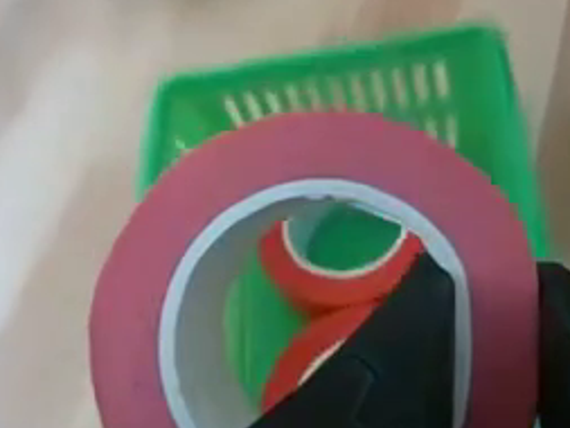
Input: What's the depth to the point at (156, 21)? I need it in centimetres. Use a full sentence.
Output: The point at (156, 21) has a depth from the camera of 34.7 centimetres.
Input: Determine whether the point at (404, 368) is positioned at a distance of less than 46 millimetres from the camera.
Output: no
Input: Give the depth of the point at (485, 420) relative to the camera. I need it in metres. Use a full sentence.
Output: In this image, the depth of the point at (485, 420) is roughly 0.090 metres.
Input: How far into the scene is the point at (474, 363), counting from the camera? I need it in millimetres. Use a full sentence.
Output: The point at (474, 363) is at a depth of 91 millimetres.
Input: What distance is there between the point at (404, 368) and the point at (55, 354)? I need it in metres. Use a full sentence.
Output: distance from the point at (404, 368) to the point at (55, 354) is roughly 0.227 metres
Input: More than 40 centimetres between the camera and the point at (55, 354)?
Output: no
